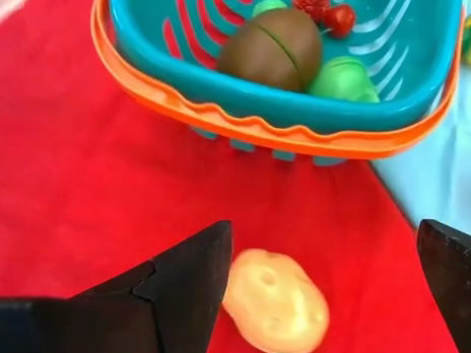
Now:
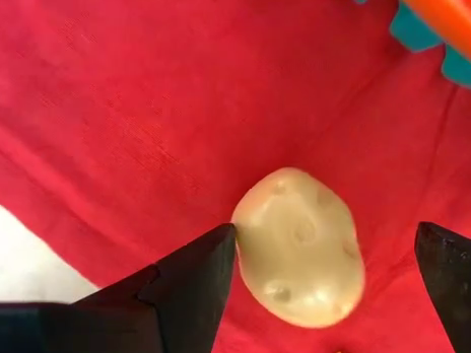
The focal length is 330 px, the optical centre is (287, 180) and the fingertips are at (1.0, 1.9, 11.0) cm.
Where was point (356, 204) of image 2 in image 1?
[302, 259]
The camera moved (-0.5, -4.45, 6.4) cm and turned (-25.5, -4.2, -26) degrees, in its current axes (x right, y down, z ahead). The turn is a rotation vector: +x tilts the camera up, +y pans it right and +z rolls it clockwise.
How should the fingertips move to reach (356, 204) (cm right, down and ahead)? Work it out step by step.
In image 1: (302, 259)
Lens distortion: small
Corrected for the turn = (302, 259) rotated by (25.5, 4.2, 26) degrees = (323, 119)
Shift in y = 119 - 204 = -85 px
Pixels from centre = 119 - 180 = -61 px
Depth = (focal length × move down - pixels from centre × move ahead) / shift = (330 × (-4.45) - (-61) × 6.4) / (-85) = (-1468.5 - (-390.4)) / (-85) = -1078.1 / (-85) = 12.7 cm
Right of the camera = (x - centre x) × depth / focal length = (356 - 287) × 12.7 / 330 = 2.7 cm
Down from the camera = (y - centre y) × depth / focal length = (204 - 180) × 12.7 / 330 = 0.9 cm
From the fingertips = (right, down, depth) - fingertips = (2.7, 0.9, 12.7) - (1.0, 1.9, 11.0) = (1.7, -1.0, 1.7) cm
Between the fingers? no
